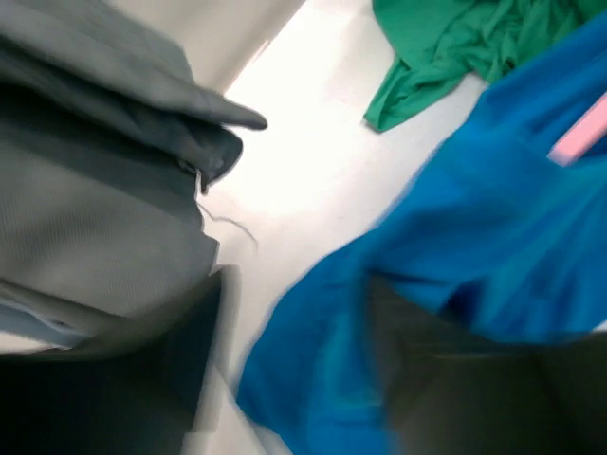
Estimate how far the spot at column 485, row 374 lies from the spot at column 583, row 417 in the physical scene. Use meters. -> 0.014 meters
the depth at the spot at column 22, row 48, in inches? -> 5.0 inches
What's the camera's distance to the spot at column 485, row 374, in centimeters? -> 4.5 centimeters
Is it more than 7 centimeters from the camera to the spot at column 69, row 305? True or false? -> true
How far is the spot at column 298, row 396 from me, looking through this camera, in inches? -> 16.1 inches
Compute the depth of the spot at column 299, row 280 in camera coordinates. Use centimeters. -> 46.6 centimeters
